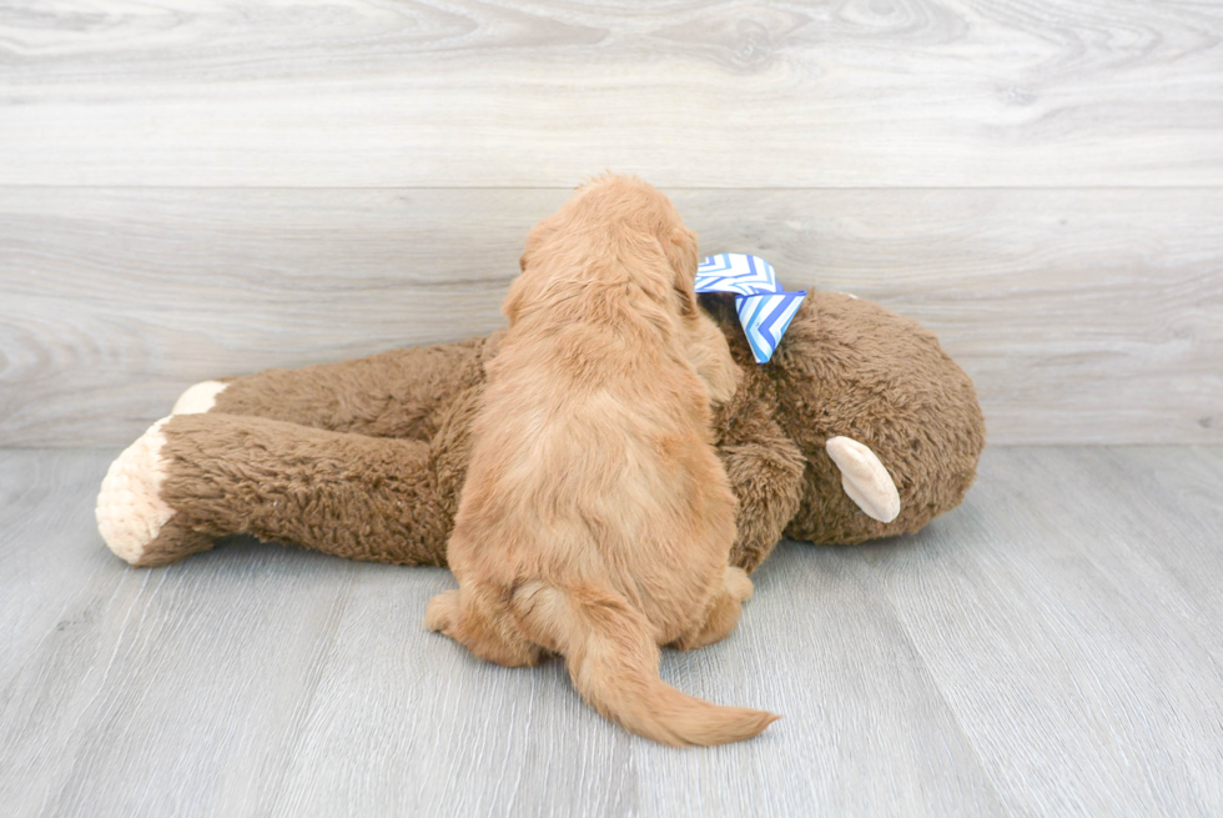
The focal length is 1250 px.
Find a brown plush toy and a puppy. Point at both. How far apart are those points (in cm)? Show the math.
Brown plush toy: at (416, 417), depth ≈ 81.0 cm
Puppy: at (605, 471), depth ≈ 63.0 cm
Difference in the image plane ≈ 12.6 cm
Depth difference = 81.0 - 63.0 = 18.0 cm
Straight-line distance = √(difference in the image plane² + depth difference²) = √(12.6² + 18.0²) = 22.0 cm
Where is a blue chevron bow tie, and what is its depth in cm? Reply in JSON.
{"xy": [751, 297], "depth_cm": 75.9}
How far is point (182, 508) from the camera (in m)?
0.729
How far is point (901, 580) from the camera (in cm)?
76.5
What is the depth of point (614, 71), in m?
0.820
